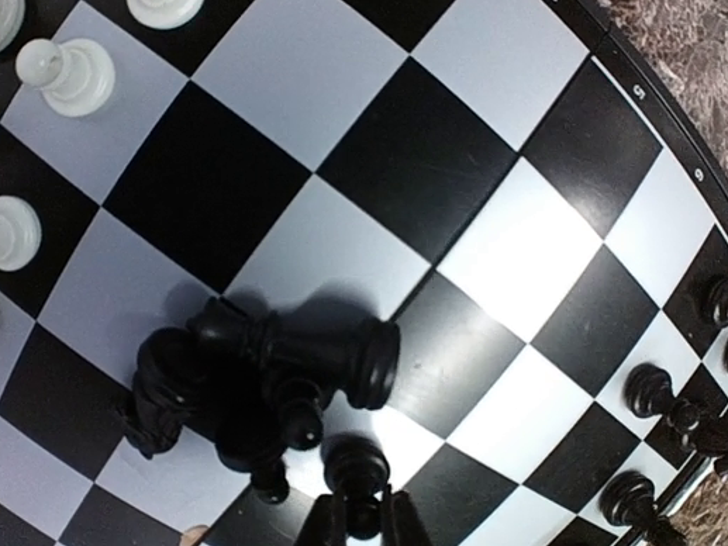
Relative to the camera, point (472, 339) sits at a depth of 10.9cm.
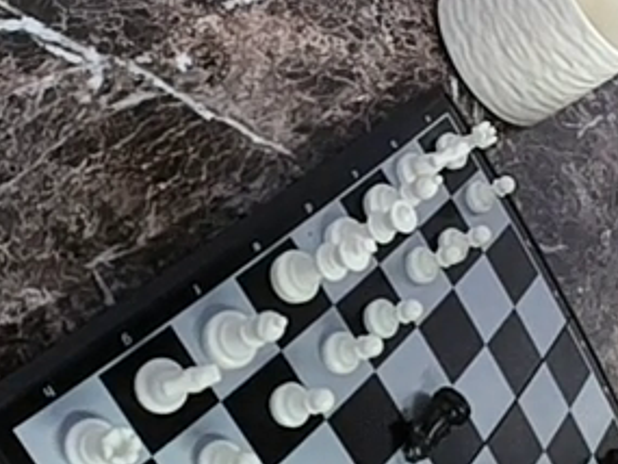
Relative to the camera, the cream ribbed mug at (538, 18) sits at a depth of 36.2cm.
